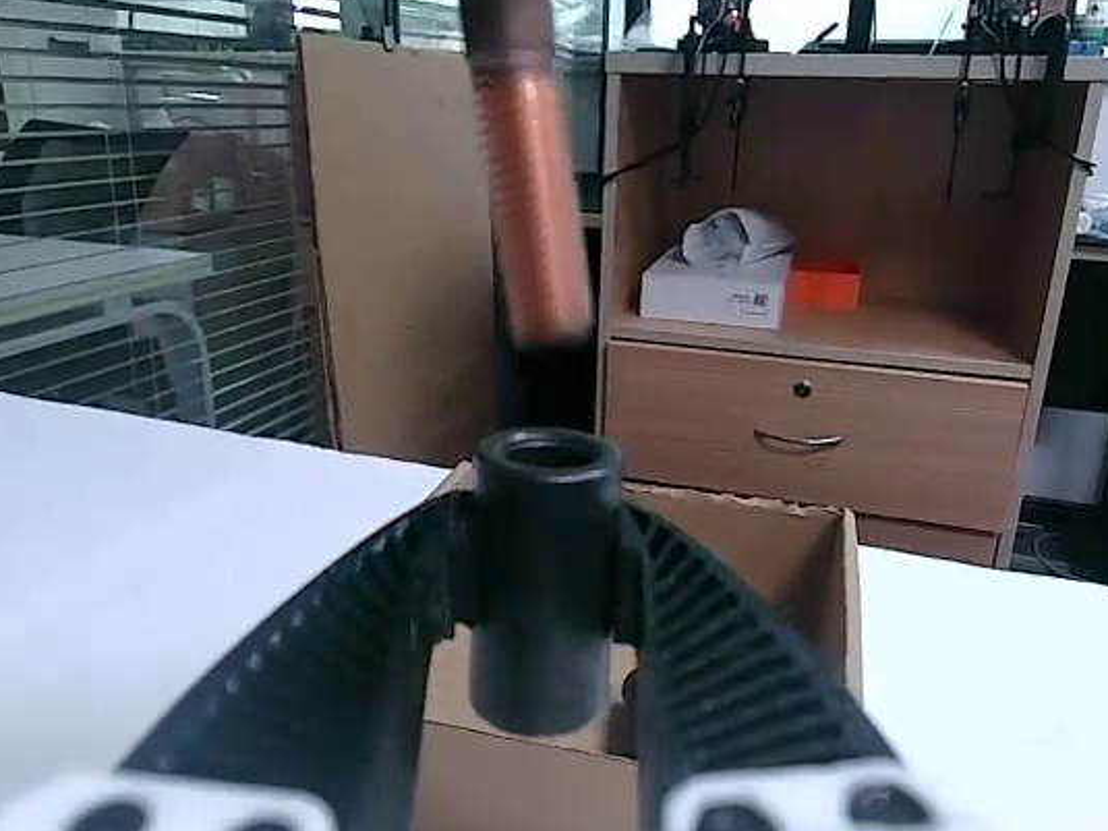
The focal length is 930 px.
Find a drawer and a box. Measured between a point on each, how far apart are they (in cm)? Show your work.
Drawer: at (901, 446), depth ≈ 91.8 cm
Box: at (732, 297), depth ≈ 100.3 cm
Offset across the image ≈ 21.3 cm
Depth offset = 100.3 − 91.8 = 8.5 cm
Total distance = √(offset across the image² + depth offset²) = √(21.3² + 8.5²) = 22.9 cm
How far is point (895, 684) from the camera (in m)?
0.306
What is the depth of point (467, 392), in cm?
119.1
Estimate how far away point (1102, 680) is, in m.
0.307
